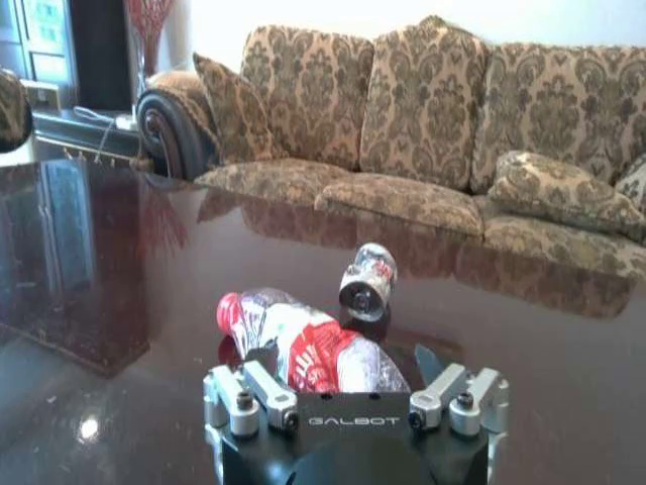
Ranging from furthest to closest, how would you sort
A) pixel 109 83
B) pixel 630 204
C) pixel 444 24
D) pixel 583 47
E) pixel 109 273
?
pixel 109 83 > pixel 444 24 > pixel 583 47 > pixel 630 204 > pixel 109 273

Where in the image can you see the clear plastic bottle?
(303, 343)

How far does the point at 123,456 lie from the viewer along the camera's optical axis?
23.6cm

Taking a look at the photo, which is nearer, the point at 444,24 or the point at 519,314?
the point at 519,314

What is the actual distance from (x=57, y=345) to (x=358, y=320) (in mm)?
321

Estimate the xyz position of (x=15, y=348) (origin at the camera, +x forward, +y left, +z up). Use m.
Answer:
(0.317, 0.301, -0.072)

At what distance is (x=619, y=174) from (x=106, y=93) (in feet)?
9.85

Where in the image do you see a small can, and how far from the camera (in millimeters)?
(367,282), 394 millimeters

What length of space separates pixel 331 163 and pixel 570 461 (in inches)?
59.69

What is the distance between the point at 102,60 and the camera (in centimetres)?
226.9

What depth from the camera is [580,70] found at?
1.37 m

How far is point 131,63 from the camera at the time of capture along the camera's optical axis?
8.105 ft

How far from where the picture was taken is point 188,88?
1.43 metres

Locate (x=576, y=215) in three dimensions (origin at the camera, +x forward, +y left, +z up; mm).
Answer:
(1052, -811, 81)

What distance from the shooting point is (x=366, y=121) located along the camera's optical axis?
65.08 inches

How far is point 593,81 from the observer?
1350 mm

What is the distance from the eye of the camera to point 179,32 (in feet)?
7.51

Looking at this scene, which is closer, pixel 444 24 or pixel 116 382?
pixel 116 382

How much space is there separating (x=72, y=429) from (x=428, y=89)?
63.67 inches
